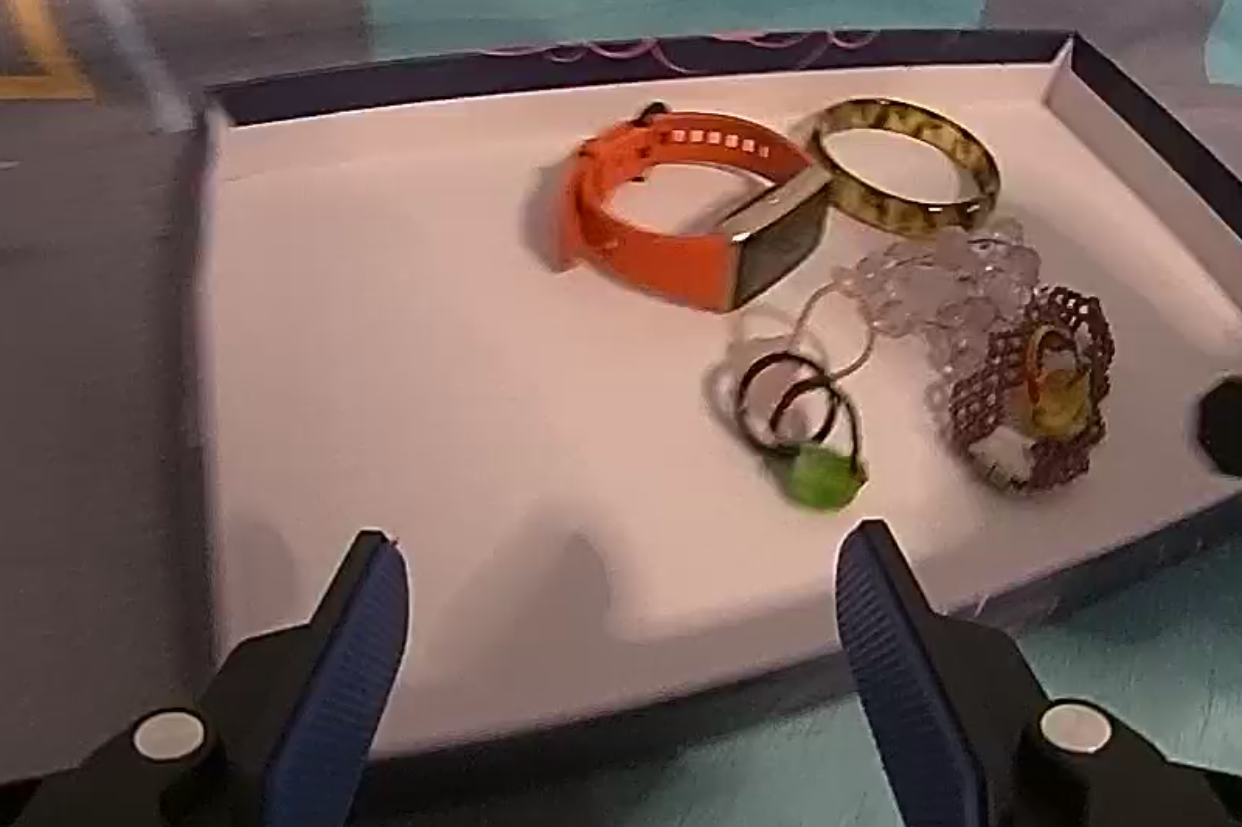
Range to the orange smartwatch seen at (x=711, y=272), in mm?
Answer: 222 mm
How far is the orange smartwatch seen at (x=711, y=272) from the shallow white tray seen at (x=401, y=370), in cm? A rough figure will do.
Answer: 7 cm
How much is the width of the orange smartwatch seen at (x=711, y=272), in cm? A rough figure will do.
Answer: 7 cm
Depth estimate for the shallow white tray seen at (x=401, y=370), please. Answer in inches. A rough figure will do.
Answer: 8 in
